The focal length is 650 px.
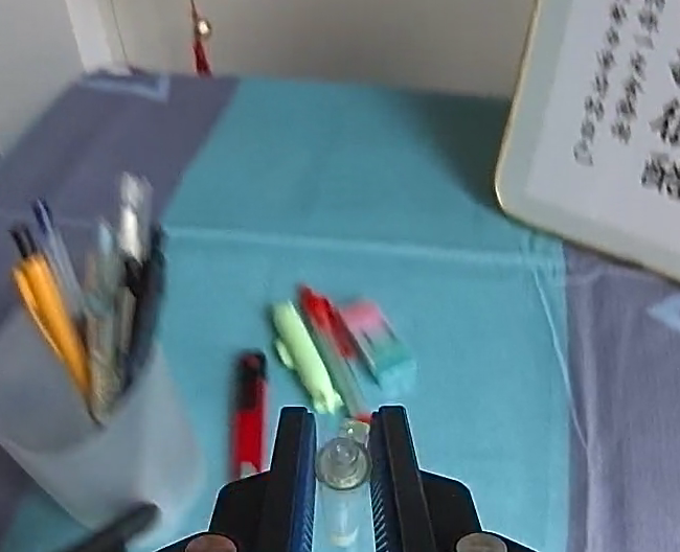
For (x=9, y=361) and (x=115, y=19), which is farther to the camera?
(x=115, y=19)

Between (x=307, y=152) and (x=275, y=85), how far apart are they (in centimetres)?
9.9

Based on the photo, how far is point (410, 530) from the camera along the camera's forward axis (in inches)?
3.16

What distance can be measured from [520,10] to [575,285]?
15.33 inches

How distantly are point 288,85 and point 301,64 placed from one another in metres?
0.23

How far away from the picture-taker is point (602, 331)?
323mm

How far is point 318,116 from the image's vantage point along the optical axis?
473 mm

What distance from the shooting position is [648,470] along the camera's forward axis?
0.879 feet

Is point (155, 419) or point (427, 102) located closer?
point (155, 419)

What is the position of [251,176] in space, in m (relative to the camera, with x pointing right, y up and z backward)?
(-0.060, 0.067, -0.428)

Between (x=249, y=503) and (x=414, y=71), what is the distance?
661mm

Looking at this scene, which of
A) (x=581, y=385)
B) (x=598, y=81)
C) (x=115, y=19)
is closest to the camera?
(x=581, y=385)

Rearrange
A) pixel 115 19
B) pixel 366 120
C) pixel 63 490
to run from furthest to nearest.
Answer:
pixel 115 19 → pixel 366 120 → pixel 63 490

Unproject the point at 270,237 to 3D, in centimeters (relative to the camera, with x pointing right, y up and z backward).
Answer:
(-4.2, 2.3, -38.5)

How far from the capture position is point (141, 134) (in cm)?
47.3

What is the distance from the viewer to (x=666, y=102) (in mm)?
314

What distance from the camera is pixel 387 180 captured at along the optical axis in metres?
0.42

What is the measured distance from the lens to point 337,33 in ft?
2.24

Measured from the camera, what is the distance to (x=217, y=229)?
39.3 cm

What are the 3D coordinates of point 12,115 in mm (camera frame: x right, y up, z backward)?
(-478, 231, -832)

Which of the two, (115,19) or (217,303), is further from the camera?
(115,19)

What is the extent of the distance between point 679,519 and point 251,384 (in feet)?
0.70

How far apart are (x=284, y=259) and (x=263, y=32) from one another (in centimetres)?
43.1
